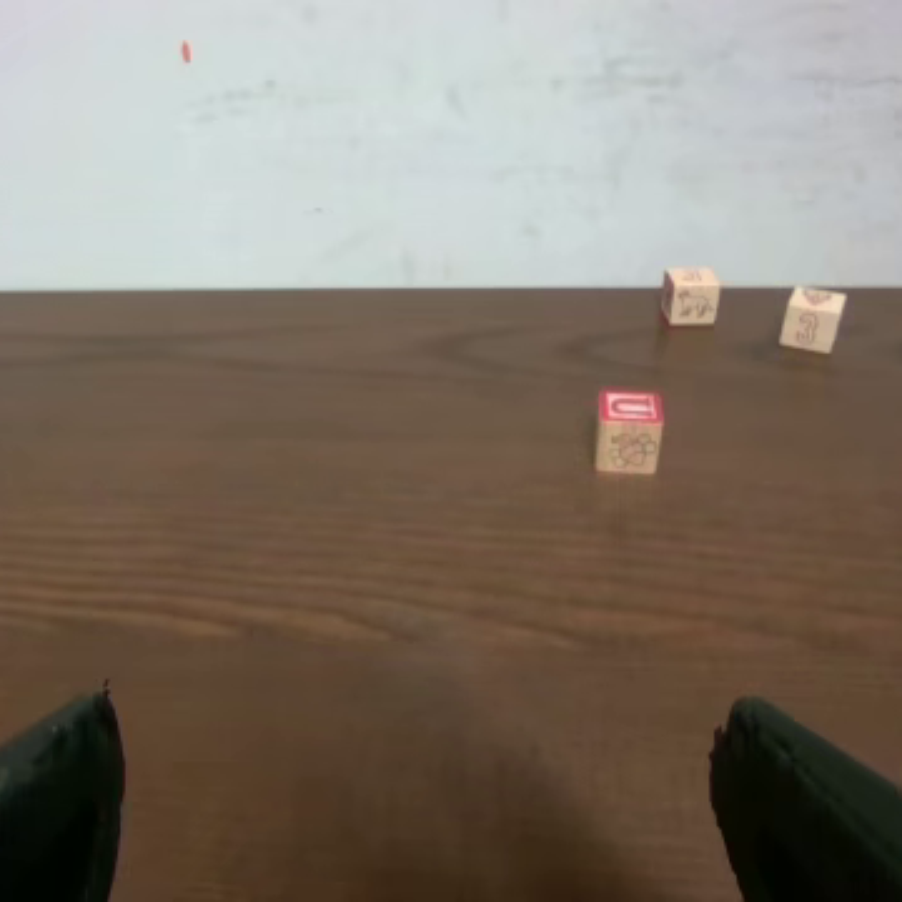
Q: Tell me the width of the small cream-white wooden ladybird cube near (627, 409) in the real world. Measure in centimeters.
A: Something like 3.0 centimeters.
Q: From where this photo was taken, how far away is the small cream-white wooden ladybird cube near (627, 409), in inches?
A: Roughly 15.6 inches.
